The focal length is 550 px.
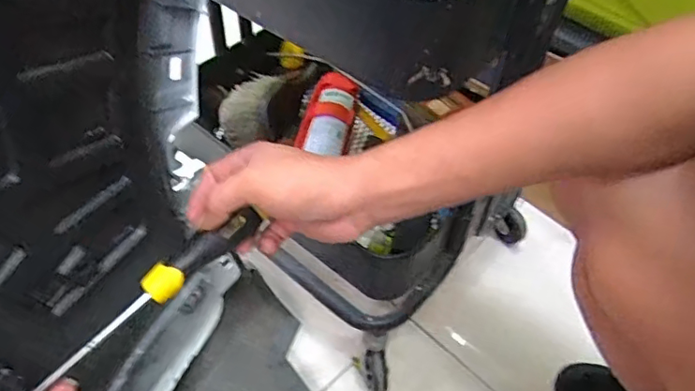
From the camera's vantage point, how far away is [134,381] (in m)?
0.534

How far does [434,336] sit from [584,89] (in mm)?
482

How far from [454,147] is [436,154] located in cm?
1.3

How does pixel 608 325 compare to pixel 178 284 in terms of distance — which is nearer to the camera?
pixel 178 284

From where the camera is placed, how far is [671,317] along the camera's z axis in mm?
391

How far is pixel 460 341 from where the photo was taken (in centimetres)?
75.2

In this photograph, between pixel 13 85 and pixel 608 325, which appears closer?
pixel 13 85

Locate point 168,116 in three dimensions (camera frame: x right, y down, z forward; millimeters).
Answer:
(-148, -65, 445)

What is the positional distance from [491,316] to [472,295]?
0.125 ft

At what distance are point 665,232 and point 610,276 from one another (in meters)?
0.059

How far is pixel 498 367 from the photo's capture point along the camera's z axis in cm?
73.4

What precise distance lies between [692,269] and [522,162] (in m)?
0.132

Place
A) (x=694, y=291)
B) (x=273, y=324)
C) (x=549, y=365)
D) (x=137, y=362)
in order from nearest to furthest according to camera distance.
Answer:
1. (x=694, y=291)
2. (x=137, y=362)
3. (x=273, y=324)
4. (x=549, y=365)

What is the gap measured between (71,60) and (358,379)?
1.668 ft

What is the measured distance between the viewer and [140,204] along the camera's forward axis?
1.529 feet

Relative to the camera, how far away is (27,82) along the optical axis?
0.340 m

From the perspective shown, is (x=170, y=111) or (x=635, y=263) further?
(x=170, y=111)

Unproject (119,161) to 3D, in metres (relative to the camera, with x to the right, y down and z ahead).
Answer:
(-0.180, -0.027, 0.424)

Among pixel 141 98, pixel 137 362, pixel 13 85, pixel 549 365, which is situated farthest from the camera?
pixel 549 365

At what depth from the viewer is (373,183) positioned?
1.199 feet

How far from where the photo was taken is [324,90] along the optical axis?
2.471 feet

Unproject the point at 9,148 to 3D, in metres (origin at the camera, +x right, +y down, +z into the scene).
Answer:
(-0.219, -0.030, 0.345)

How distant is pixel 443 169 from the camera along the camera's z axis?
36.0cm
